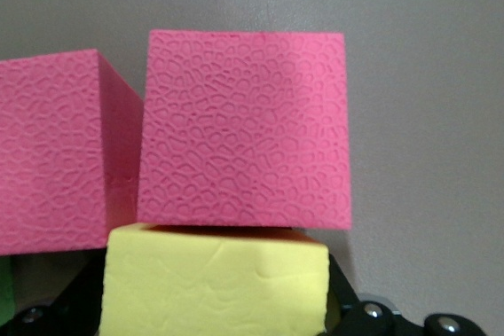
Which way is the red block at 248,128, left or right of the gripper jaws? right
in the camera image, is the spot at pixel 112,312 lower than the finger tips yes
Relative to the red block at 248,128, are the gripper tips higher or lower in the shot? lower
